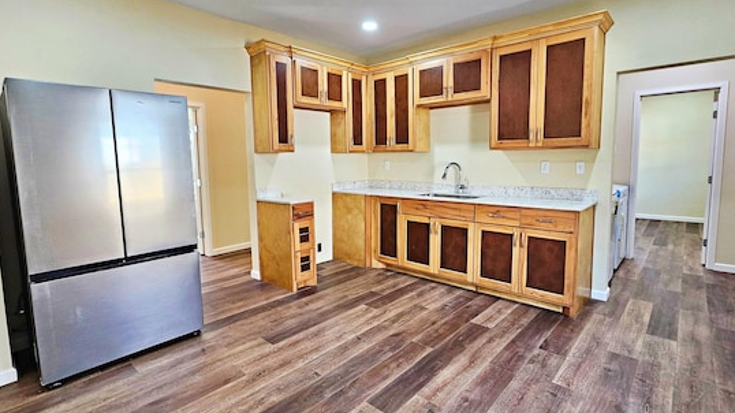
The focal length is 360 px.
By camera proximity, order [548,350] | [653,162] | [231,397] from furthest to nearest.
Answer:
[653,162], [548,350], [231,397]

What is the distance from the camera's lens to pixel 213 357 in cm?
253

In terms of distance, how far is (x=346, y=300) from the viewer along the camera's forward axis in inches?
136

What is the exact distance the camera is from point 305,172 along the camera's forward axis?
173 inches

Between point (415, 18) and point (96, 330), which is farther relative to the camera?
point (415, 18)

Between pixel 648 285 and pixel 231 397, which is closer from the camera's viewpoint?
pixel 231 397

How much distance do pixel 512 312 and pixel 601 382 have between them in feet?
3.27

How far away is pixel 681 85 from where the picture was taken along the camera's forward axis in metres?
4.23

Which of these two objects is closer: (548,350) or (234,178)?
(548,350)

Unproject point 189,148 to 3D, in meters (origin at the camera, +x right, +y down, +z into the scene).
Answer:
(-1.29, -0.43, 2.63)

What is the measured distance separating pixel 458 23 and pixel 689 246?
15.4 feet

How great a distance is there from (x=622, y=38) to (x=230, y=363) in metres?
3.95

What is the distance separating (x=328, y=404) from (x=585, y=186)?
2.84 m

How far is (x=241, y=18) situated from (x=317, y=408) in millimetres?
3437

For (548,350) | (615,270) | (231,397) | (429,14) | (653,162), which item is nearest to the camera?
(231,397)

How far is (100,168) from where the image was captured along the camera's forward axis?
2.27m

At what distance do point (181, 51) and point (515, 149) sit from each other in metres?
3.26

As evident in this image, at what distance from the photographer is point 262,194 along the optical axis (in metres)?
3.97

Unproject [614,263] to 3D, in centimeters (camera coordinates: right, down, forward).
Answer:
(285, 65, 414)

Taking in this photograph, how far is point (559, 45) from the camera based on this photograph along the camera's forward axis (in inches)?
119

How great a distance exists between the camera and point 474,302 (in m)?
3.34

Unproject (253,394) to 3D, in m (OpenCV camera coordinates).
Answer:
(-0.66, 1.08, 2.13)

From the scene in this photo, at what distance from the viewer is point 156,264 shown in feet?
8.39
